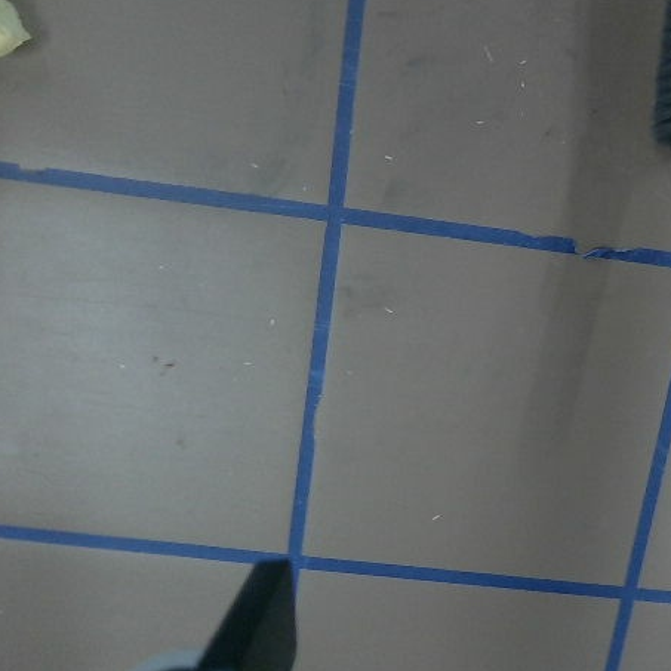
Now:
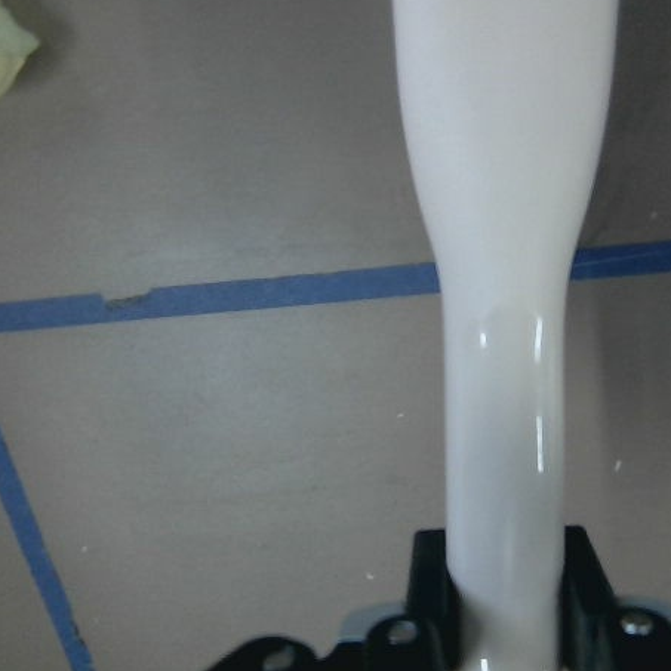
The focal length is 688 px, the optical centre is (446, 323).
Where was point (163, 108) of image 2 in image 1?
[81, 81]
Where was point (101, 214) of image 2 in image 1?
[34, 122]
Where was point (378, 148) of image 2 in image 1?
[179, 125]
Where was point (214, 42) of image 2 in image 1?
[113, 58]
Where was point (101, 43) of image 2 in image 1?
[60, 45]
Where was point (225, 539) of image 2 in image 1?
[45, 322]
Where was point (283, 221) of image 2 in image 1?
[125, 148]
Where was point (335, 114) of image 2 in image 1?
[162, 105]
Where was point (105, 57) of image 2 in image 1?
[60, 51]
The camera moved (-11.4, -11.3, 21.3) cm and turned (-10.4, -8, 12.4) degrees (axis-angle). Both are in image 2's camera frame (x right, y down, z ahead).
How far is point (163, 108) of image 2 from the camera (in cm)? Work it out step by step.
In image 1: (81, 81)
Lens distortion: small
With the camera's turn undone = (81, 81) rotated by (10.4, 8, -12.4) degrees = (119, 30)
Disparity in y = 30 − 108 = -78 px
Pixels from centre = 30 − 323 = -293 px
Depth = (focal length × move down − pixels from centre × move ahead) ÷ disparity = (688 × (-11.3) − (-293) × 21.3) ÷ (-78) = (-7774.4 − (-6240.9)) ÷ (-78) = -1533.5 ÷ (-78) = 19.7 cm
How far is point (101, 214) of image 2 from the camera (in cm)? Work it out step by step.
In image 1: (34, 122)
Lens distortion: small
With the camera's turn undone = (34, 122) rotated by (10.4, 8, -12.4) degrees = (90, 84)
Disparity in y = 84 − 214 = -130 px
Pixels from centre = 84 − 323 = -239 px
Depth = (focal length × move down − pixels from centre × move ahead) ÷ disparity = (688 × (-11.3) − (-239) × 21.3) ÷ (-130) = (-7774.4 − (-5090.7)) ÷ (-130) = -2683.7 ÷ (-130) = 20.6 cm
